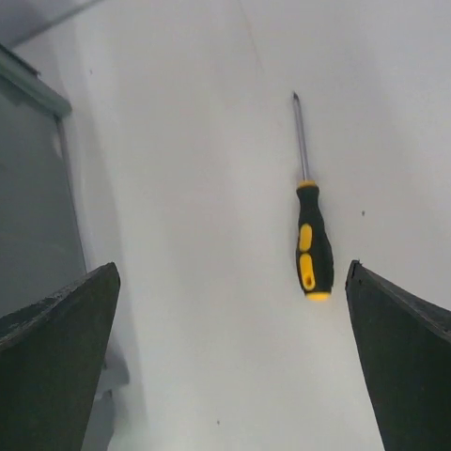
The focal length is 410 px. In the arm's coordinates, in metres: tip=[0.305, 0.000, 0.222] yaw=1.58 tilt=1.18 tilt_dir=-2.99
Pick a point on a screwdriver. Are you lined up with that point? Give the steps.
Screwdriver: at (313, 249)
Spot straight below the gripper: (313, 307)
Gap right in the image ≈ 0.005 m
Gap up in the image ≈ 0.045 m
Image right, in the arm's axes = (cos(yaw), sin(yaw)) = (cos(1.58), sin(1.58)) = (-0.009, 1.000)
Image up, in the arm's axes = (-sin(yaw), cos(yaw)) = (-1.000, -0.009)
Move = gap right × image right + gap up × image up = 0.005 × (-0.009, 1.000) + 0.045 × (-1.000, -0.009) = (-0.045, 0.005) m
Goal = tip + move = (0.305, 0.000) + (-0.045, 0.005) = (0.260, 0.005) m
Distance to move = √((-0.045)² + 0.005²) = 0.045 m
Lined up (within 0.02 m)? 0.045 ≥ 0.02, so no
